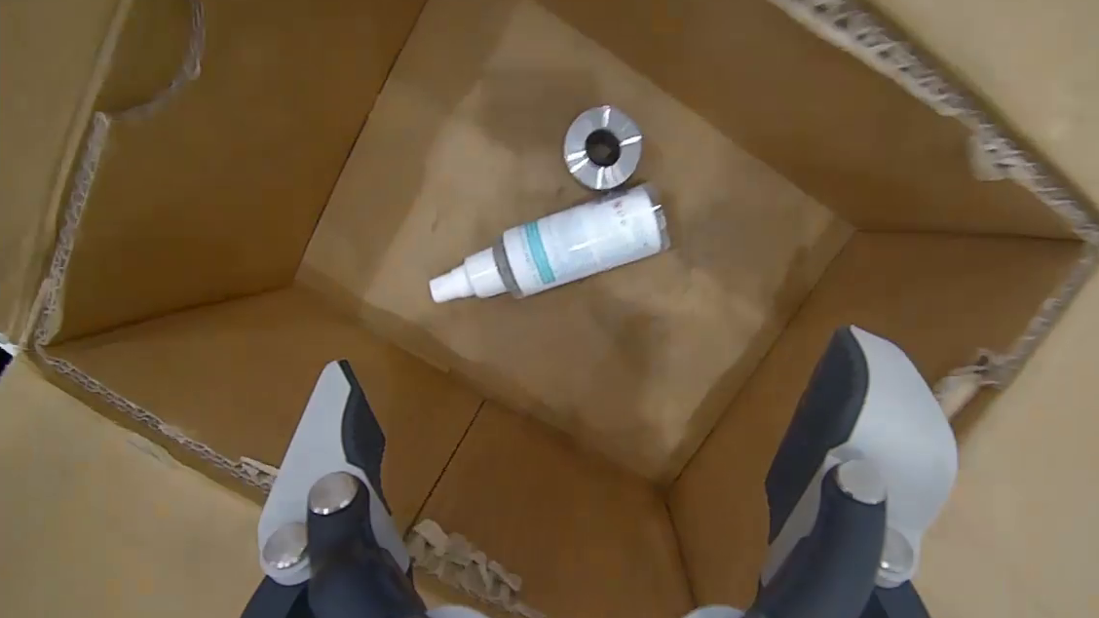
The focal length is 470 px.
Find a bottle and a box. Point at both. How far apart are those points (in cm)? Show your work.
Bottle: pixel (618, 229), depth ≈ 26.1 cm
Box: pixel (311, 44), depth ≈ 20.3 cm
Offset in the image plane ≈ 15.7 cm
Depth offset = 26.1 - 20.3 = 5.8 cm
Distance = √(offset in the image plane² + depth offset²) = √(15.7² + 5.8²) = 16.7 cm
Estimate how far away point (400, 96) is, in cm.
27.4
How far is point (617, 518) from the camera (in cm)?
26.8
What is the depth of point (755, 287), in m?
0.305
